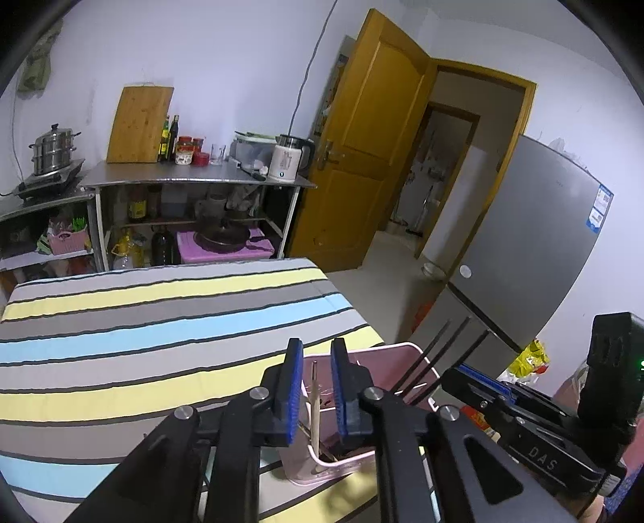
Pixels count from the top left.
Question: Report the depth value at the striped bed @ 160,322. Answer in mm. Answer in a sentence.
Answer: The range from the camera to the striped bed @ 160,322 is 334 millimeters.

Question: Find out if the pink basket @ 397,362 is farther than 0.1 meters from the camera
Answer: Yes

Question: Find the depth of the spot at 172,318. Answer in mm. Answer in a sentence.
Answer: The spot at 172,318 sits 349 millimeters from the camera.

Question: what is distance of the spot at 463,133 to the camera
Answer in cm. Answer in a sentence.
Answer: The camera sees the spot at 463,133 at a depth of 232.7 centimeters.

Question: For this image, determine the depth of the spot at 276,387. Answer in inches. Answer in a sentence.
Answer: Relative to the camera, the spot at 276,387 sits at a depth of 3.3 inches.

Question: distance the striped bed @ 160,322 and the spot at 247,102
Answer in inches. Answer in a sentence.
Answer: As the crow flies, the striped bed @ 160,322 to the spot at 247,102 is 55.5 inches.

